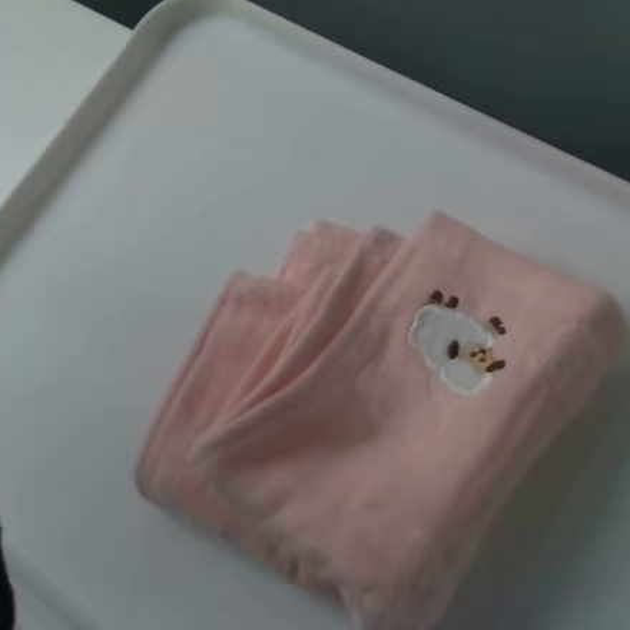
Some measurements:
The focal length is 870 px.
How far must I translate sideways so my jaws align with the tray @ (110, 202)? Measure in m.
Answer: 0.093 to the left
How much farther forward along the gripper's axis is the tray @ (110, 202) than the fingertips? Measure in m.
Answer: 0.320
